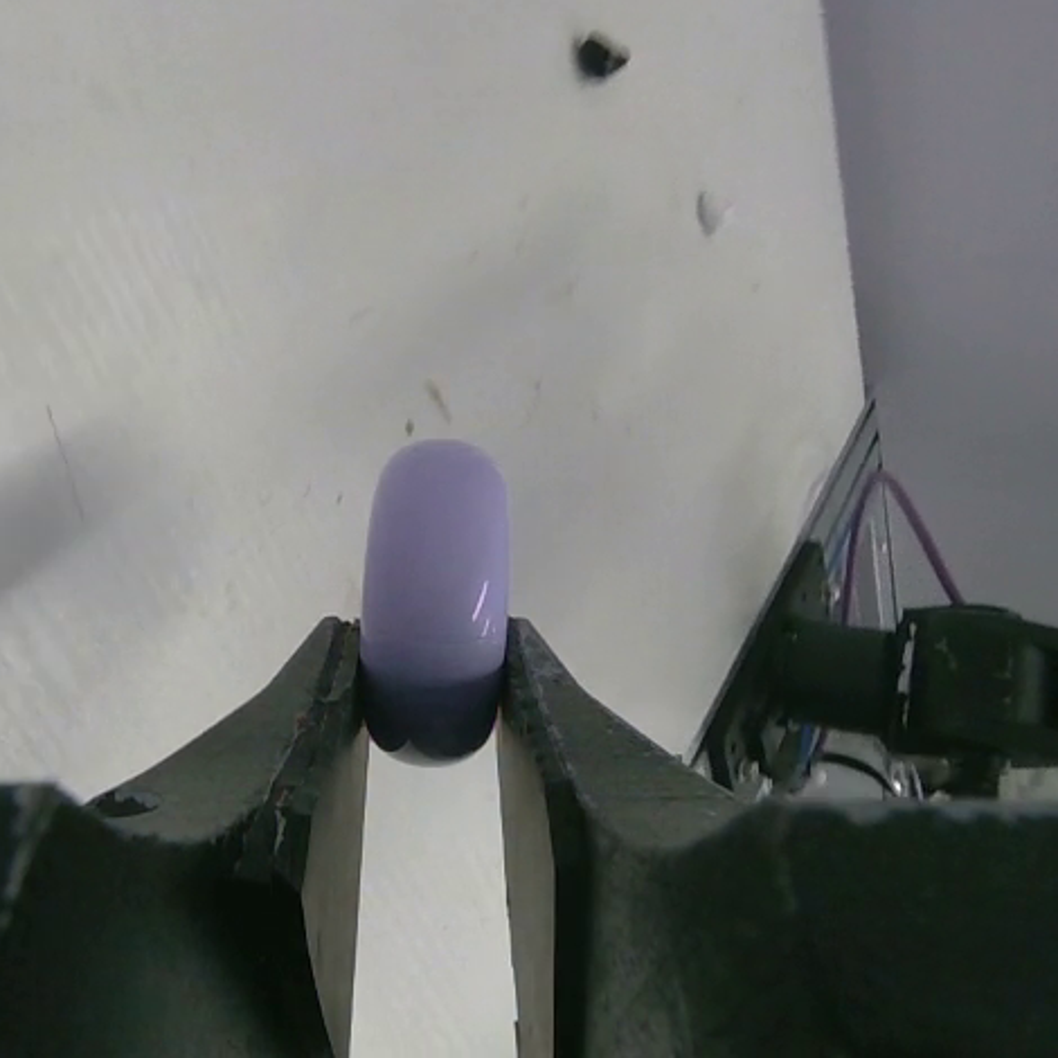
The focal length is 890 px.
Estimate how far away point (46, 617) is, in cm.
17.4
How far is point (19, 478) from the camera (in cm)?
16.9
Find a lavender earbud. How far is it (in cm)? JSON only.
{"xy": [435, 584], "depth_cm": 11.5}
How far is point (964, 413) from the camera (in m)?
0.700
